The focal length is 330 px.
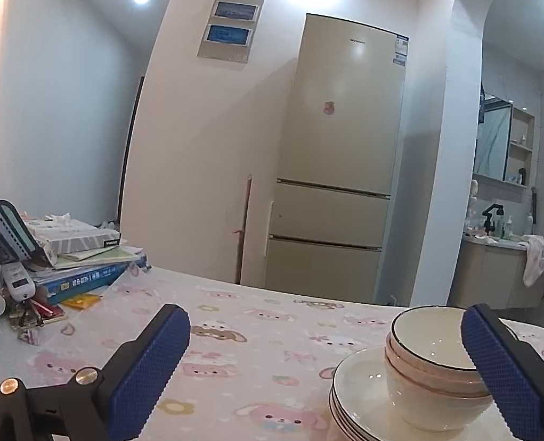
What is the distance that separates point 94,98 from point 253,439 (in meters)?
3.718

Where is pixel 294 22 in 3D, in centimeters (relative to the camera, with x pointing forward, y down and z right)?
(180.8, -125.5, 10.2)

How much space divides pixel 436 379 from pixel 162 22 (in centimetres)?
229.4

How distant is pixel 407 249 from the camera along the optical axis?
1.720m

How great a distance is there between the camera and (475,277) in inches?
61.60

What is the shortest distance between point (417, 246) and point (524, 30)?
5.816ft

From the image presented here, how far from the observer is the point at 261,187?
6.236ft

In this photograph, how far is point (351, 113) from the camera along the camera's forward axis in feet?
4.572

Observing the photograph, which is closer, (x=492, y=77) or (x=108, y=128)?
(x=492, y=77)

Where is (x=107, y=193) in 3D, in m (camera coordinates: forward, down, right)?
(3.715, -0.310, -2.071)

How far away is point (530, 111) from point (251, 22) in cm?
222.2

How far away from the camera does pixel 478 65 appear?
1.428 metres

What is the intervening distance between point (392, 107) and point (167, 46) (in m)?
1.439

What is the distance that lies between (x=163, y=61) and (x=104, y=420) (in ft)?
7.038

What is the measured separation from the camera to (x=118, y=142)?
3773mm

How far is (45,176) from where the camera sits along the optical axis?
97.82 inches

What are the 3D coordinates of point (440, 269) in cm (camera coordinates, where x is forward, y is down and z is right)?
(156.6, 27.3, 88.7)

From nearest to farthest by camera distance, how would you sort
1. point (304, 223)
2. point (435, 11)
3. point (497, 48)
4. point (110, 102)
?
1. point (304, 223)
2. point (435, 11)
3. point (497, 48)
4. point (110, 102)

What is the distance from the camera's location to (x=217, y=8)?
5.844 feet

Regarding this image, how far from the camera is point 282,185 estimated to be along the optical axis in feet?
4.679

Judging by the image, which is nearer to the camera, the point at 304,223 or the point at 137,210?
the point at 304,223

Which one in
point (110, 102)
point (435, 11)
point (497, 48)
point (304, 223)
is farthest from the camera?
point (110, 102)
